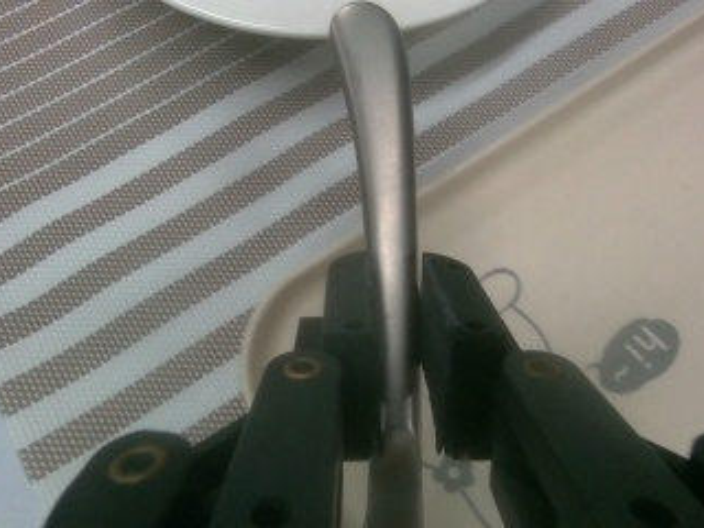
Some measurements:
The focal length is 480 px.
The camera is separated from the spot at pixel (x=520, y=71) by 0.189 m.
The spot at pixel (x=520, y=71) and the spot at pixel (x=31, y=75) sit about 0.196 m from each other.
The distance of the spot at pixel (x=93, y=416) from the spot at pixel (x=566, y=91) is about 0.208 m.
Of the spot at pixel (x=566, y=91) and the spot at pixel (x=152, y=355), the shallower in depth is the spot at pixel (x=152, y=355).
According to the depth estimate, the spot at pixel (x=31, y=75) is 0.191 m from the camera.
